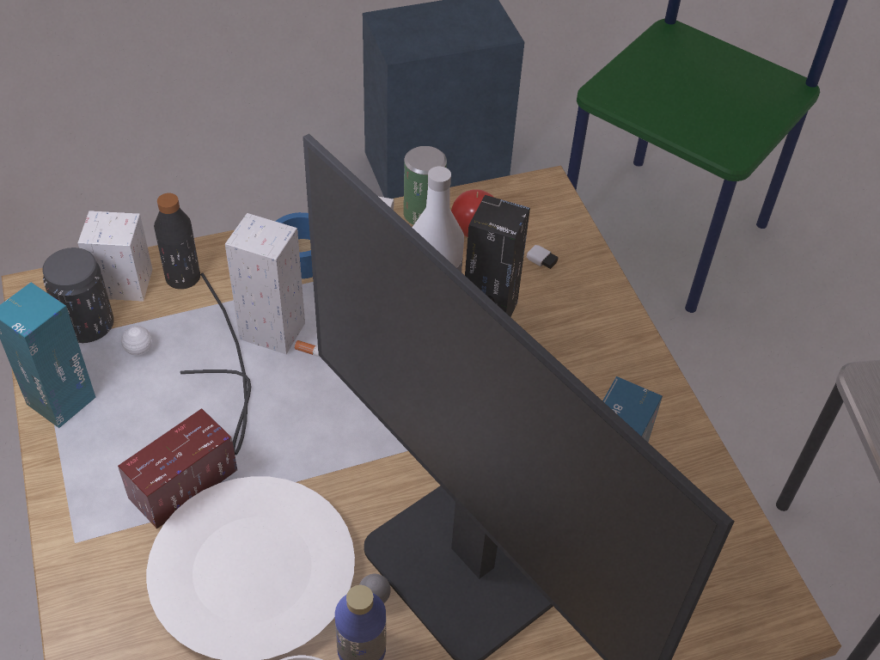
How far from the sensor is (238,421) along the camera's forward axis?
61.87 inches

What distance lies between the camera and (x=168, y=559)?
4.660ft

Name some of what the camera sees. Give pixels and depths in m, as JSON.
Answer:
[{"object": "battery", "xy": [307, 348], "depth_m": 1.648}]

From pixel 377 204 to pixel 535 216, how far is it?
2.515 ft

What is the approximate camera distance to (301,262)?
1726mm

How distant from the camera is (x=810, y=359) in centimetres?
270.2

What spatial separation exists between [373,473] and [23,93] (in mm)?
2205

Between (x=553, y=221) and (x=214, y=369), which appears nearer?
(x=214, y=369)

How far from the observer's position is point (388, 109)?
2.747m

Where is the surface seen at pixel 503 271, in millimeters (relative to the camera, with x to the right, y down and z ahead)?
(89, -82, 1601)

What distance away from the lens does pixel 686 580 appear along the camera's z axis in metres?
0.997

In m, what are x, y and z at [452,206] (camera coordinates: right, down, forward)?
(0.020, -0.196, 1.803)

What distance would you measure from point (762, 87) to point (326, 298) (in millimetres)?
1637

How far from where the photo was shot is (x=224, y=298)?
1722 mm

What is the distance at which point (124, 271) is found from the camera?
166.2 cm

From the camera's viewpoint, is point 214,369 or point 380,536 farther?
point 214,369

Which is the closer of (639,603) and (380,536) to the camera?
(639,603)

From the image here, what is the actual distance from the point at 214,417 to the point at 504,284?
0.449 m
